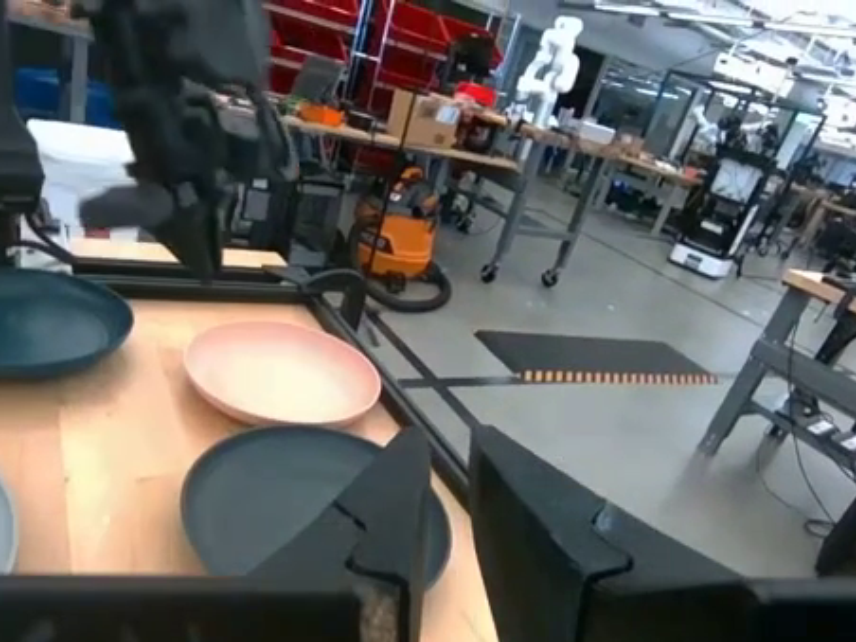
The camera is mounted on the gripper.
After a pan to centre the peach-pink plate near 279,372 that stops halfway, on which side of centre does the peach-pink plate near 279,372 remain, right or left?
left
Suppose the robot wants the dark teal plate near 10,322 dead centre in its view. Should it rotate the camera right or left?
left
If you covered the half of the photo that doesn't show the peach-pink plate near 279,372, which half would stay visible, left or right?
left
